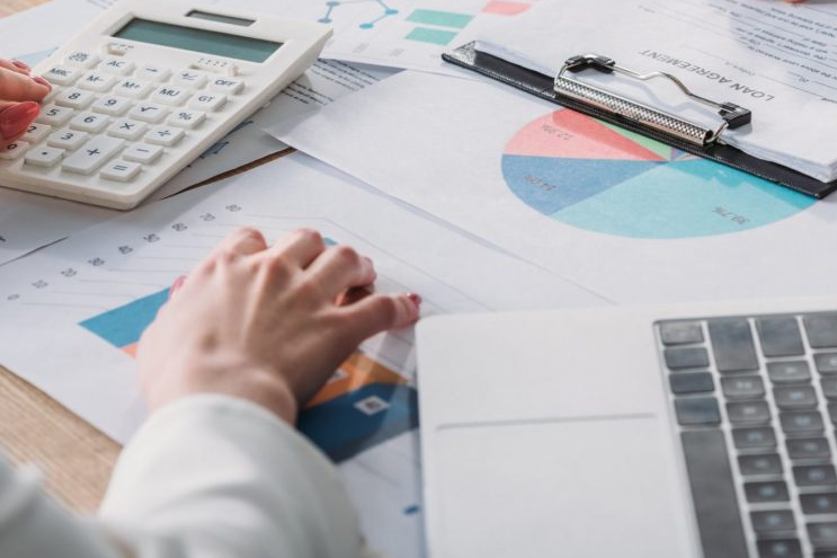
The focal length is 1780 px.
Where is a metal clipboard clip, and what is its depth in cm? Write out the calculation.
Position in the image: (637, 108)
Edge pixels: (558, 74), (745, 124)
Size in the image = √((745 − 558)² + (124 − 74)²) = 194 px
Actual size ≈ 9.6 cm
Distance from the camera = focal length × actual size / size in the image = 1780 × 9.6 / 194 = 88.1 cm
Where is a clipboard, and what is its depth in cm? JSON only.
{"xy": [658, 118], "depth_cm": 87.2}
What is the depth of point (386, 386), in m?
0.752
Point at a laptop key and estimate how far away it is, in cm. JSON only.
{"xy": [714, 497], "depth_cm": 68.6}
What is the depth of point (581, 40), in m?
0.929
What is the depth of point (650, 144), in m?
0.876
